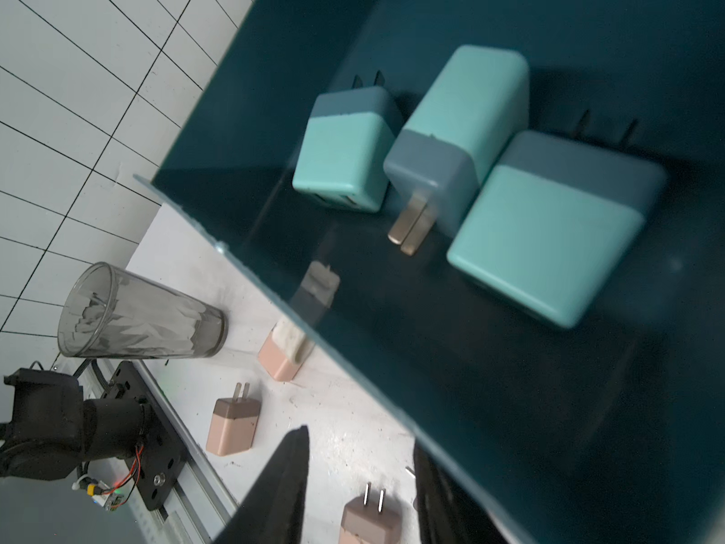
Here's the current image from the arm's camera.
Estimate the real-world distance between the spot at pixel (609, 100) and the spot at pixel (236, 470). Round it. Write numbers in words.
thirty-nine centimetres

Check: the spot at pixel (75, 46) nearer than 30 centimetres to camera? Write 1 for yes and 0 for no.
0

Is the spot at pixel (32, 273) or the spot at pixel (447, 465) the nearer one?
the spot at pixel (447, 465)

What is the depth value of the spot at pixel (29, 282)? Round it. Write numbers in words.
fifty centimetres

For this photo, is the spot at pixel (236, 470) or the spot at pixel (609, 100) closer to the camera?
the spot at pixel (609, 100)

Work out how far the spot at pixel (545, 140) is from the spot at pixel (29, 282). Round it. Write numbers in words.
seventy-three centimetres

Report the point-to-point distance between the spot at pixel (32, 273) and the spot at pixel (447, 465). Round it. Write numbers in words.
seventy-one centimetres

